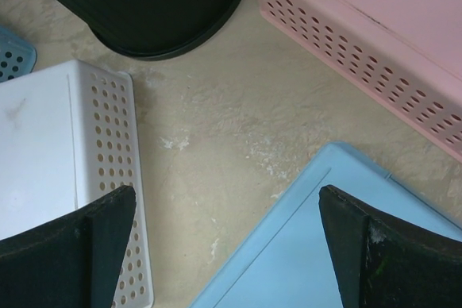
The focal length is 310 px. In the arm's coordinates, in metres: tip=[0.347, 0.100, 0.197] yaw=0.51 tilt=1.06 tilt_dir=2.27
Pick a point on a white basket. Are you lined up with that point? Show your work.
White basket: at (53, 132)
Spot straight below the gripper: (287, 195)
Gap right in the picture ≈ -0.221 m
Gap up in the picture ≈ 0.065 m
Picture right, in the arm's axes = (cos(yaw), sin(yaw)) = (cos(0.51), sin(0.51)) = (0.873, 0.488)
Picture up, in the arm's axes = (-sin(yaw), cos(yaw)) = (-0.488, 0.873)
Move = gap right × picture right + gap up × picture up = -0.221 × (0.873, 0.488) + 0.065 × (-0.488, 0.873) = (-0.225, -0.051) m
Target = tip + move = (0.347, 0.100) + (-0.225, -0.051) = (0.122, 0.049) m
Distance to move = √((-0.225)² + (-0.051)²) = 0.231 m
Lined up (within 0.02 m)? 0.231 ≥ 0.02, so no
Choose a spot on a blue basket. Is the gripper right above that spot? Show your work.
Blue basket: at (2, 57)
Spot straight below the gripper: (287, 195)
Gap right in the picture ≈ -0.369 m
Gap up in the picture ≈ 0.189 m
Picture right, in the arm's axes = (cos(yaw), sin(yaw)) = (cos(0.51), sin(0.51)) = (0.873, 0.488)
Picture up, in the arm's axes = (-sin(yaw), cos(yaw)) = (-0.488, 0.873)
Move = gap right × picture right + gap up × picture up = -0.369 × (0.873, 0.488) + 0.189 × (-0.488, 0.873) = (-0.414, -0.015) m
Target = tip + move = (0.347, 0.100) + (-0.414, -0.015) = (-0.067, 0.085) m
Distance to move = √((-0.414)² + (-0.015)²) = 0.414 m
Lined up (within 0.02 m)? 0.414 ≥ 0.02, so no
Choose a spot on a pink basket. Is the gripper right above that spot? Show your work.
Pink basket: at (394, 27)
Spot straight below the gripper: (287, 195)
Gap right in the picture ≈ 0.095 m
Gap up in the picture ≈ 0.119 m
Picture right, in the arm's axes = (cos(yaw), sin(yaw)) = (cos(0.51), sin(0.51)) = (0.873, 0.488)
Picture up, in the arm's axes = (-sin(yaw), cos(yaw)) = (-0.488, 0.873)
Move = gap right × picture right + gap up × picture up = 0.095 × (0.873, 0.488) + 0.119 × (-0.488, 0.873) = (0.025, 0.150) m
Target = tip + move = (0.347, 0.100) + (0.025, 0.150) = (0.372, 0.250) m
Distance to move = √(0.025² + 0.150²) = 0.152 m
Lined up (within 0.02 m)? 0.152 ≥ 0.02, so no
